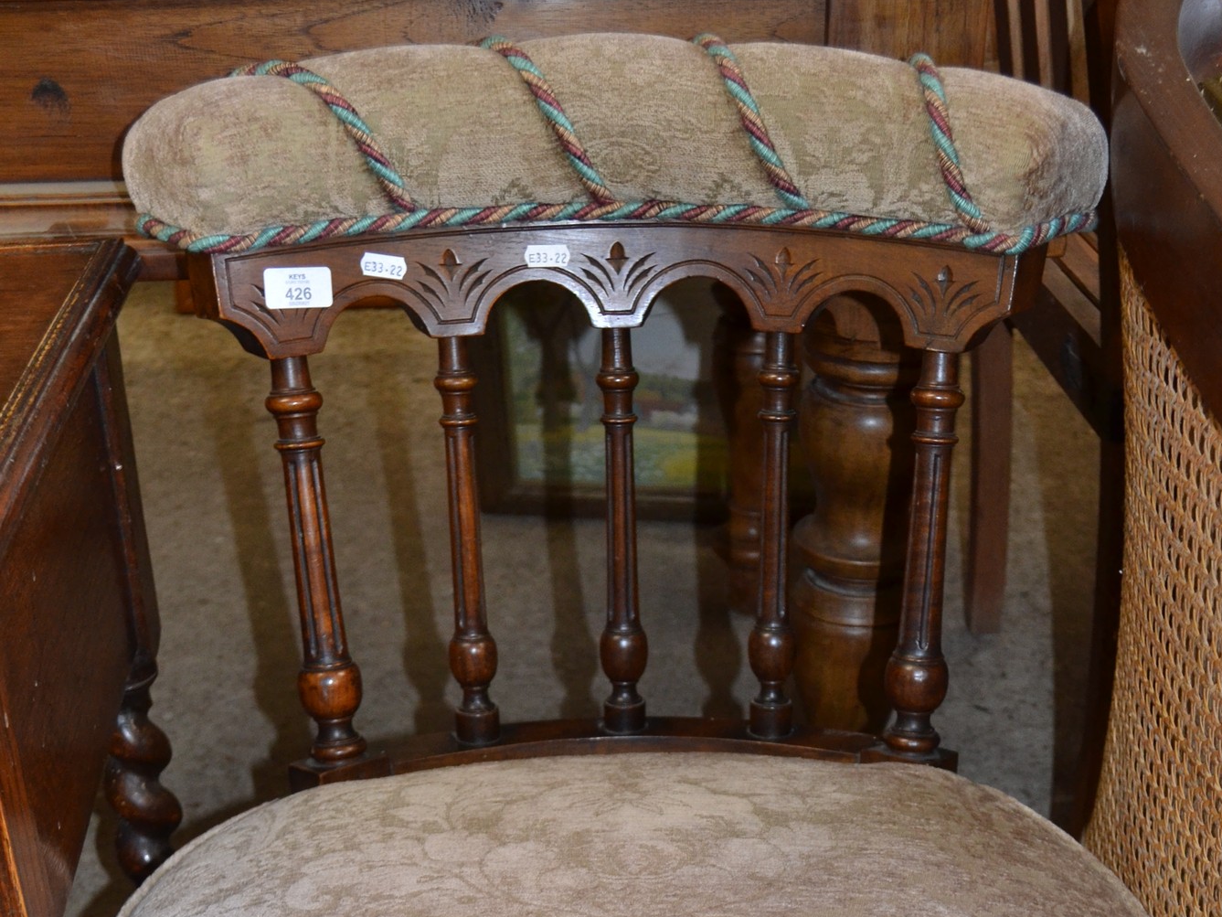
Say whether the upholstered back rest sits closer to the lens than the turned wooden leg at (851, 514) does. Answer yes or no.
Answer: Yes
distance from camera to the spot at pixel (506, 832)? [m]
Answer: Approx. 1.46 m
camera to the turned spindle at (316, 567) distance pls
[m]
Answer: Approx. 1.55 m
